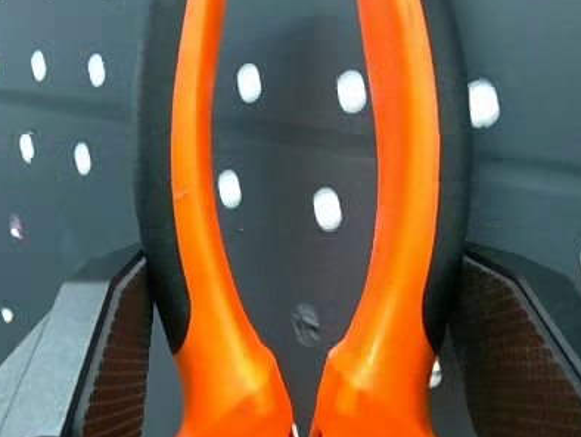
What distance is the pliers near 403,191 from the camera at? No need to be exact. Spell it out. Eighty-four millimetres.
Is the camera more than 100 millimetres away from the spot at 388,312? No.
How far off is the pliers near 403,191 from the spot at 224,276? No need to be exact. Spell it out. Twenty-nine millimetres.
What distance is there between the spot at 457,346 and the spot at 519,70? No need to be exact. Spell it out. Forty-nine millimetres.
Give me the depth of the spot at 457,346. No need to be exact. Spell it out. Ninety-four millimetres.
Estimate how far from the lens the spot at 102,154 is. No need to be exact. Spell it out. One hundred forty-nine millimetres.
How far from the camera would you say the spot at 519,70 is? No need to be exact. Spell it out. One hundred five millimetres.
